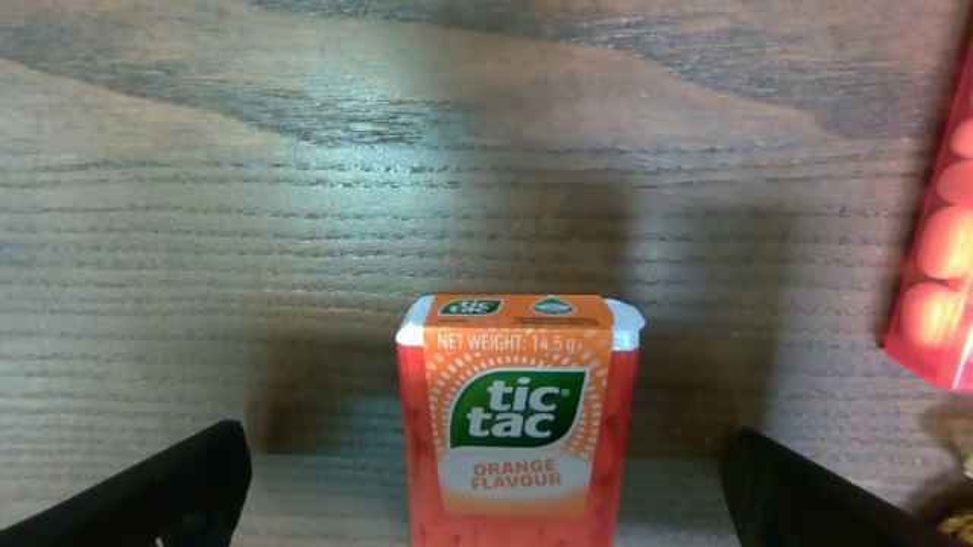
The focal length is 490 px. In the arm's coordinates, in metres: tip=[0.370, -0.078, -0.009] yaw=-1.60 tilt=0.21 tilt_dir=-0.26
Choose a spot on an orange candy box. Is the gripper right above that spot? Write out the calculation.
Orange candy box: pixel (523, 418)
Where the gripper would land: (477, 457)
Offset right in the image ~ 0.008 m
Offset up in the image ~ 0.016 m
Image right, in the arm's axes = (cos(yaw), sin(yaw)) = (cos(-1.60), sin(-1.60)) = (-0.029, -1.000)
Image up, in the arm's axes = (-sin(yaw), cos(yaw)) = (1.000, -0.029)
Move = offset right * image right + offset up * image up = 0.008 * (-0.029, -1.000) + 0.016 * (1.000, -0.029) = (0.016, -0.008) m
Target = tip + move = (0.370, -0.078) + (0.016, -0.008) = (0.386, -0.086) m
Distance to move = sqrt(0.016**2 + (-0.008)**2) = 0.018 m
Lined up (within 0.02 m)? 0.018 < 0.02, so yes
